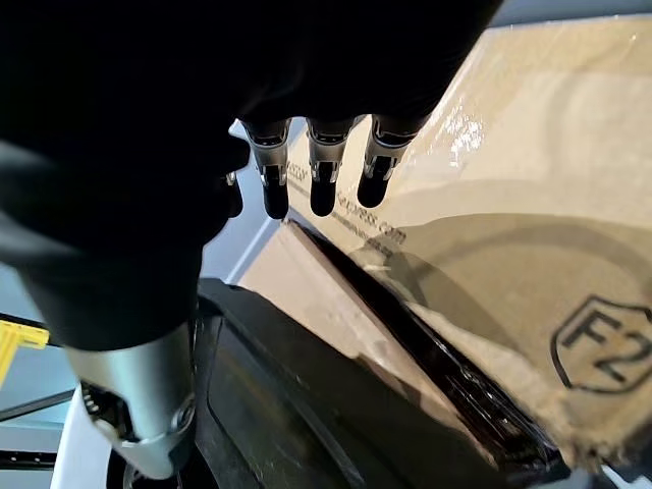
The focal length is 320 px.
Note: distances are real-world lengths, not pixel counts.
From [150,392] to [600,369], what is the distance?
17.0cm

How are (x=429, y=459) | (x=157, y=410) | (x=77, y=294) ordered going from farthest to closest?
(x=429, y=459)
(x=157, y=410)
(x=77, y=294)

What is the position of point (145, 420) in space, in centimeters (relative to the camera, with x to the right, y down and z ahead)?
(-4.0, 3.9, 7.8)

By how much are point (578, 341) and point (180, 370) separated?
162 millimetres

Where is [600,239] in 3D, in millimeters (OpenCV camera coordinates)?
(130, -9, 144)

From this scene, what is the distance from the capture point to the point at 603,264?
0.14m

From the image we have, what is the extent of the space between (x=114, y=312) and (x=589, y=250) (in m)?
0.18

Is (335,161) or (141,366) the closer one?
(141,366)

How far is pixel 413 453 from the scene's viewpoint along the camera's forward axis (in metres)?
0.13

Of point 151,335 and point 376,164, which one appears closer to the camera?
point 151,335

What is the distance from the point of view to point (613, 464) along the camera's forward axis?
12.8 centimetres

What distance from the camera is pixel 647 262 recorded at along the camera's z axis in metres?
0.13

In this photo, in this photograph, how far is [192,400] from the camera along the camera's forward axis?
3.44 inches

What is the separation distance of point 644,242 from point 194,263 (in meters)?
0.18

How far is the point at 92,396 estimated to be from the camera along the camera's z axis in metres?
0.07

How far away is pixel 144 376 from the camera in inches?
2.84

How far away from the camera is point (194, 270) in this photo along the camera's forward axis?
0.07m

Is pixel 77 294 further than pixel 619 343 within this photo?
No

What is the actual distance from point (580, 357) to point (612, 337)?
0.01 m

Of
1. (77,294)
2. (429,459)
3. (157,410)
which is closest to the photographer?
(77,294)

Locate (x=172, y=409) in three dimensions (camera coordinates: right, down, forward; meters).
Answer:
(-0.035, 0.037, 0.081)

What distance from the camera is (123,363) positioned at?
6.8cm

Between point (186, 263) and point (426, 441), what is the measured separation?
0.407ft
